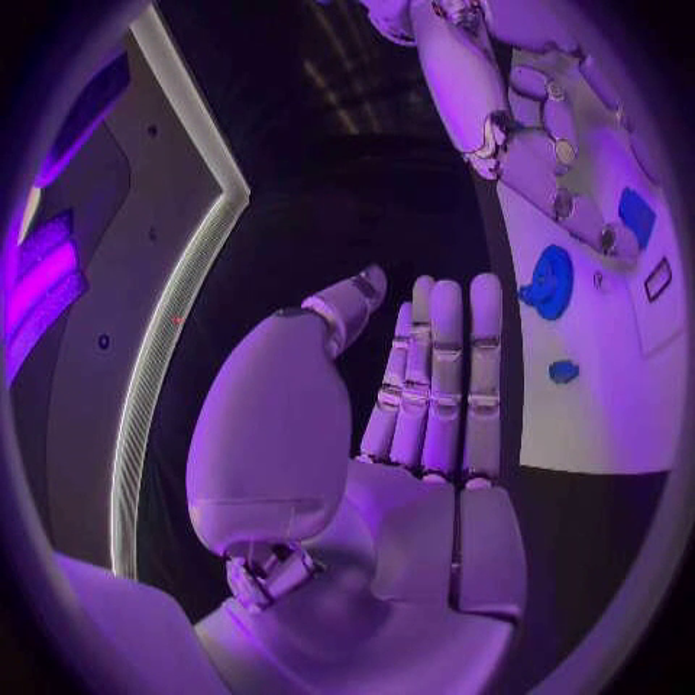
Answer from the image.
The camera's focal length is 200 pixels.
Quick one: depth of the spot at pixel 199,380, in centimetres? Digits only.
85.1
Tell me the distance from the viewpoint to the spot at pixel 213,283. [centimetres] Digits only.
108.7
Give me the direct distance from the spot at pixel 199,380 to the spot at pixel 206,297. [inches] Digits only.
18.4
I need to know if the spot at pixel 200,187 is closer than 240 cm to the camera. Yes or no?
Yes.
